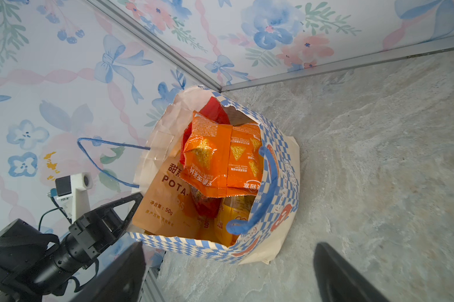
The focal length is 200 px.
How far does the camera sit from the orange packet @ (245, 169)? Maybe 27.1 centimetres.
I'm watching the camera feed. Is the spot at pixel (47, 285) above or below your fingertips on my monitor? The spot at pixel (47, 285) appears below the fingertips in the picture.
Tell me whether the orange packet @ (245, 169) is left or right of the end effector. Right, judging by the image.
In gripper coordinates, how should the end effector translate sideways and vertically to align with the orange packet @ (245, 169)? It's 1.6 centimetres to the right and 6.5 centimetres down.
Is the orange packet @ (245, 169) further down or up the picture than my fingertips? The orange packet @ (245, 169) is further up in the picture.
